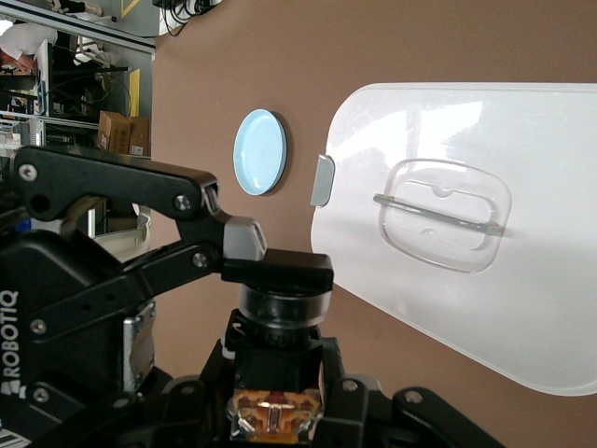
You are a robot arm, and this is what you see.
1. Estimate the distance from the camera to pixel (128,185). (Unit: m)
0.113
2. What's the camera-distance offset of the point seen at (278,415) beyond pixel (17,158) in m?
0.022
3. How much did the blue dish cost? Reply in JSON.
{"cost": null, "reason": "The price can't be told from the photo."}
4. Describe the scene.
A black robotic gripper reaches over a brown surface holding a small light blue dish and a large white lid-like object with a clear recessed panel. In the top left background there is a cluttered work area with cardboard boxes and part of a person.
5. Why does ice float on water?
Ice is less dense than liquid water because water expands as it freezes.
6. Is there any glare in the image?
Yes, bright light reflects off the glossy white surface on the right.
